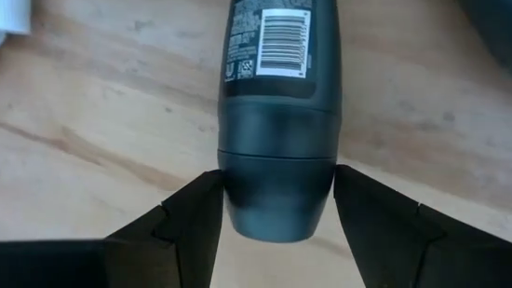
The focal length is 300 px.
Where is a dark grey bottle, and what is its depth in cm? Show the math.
Position in the image: (280, 84)
Edge pixels: (221, 95), (341, 98)
Size in pixels = √((341 − 221)² + (98 − 95)²) = 120 px
Physical size ≈ 4.2 cm
Distance = focal length × physical size ÷ size in pixels = 300 × 4.2 ÷ 120 = 10.5 cm
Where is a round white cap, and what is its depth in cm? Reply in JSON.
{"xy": [7, 0], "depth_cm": 13.4}
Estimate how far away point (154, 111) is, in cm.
14.8
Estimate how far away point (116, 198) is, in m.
0.165
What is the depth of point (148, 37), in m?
0.139
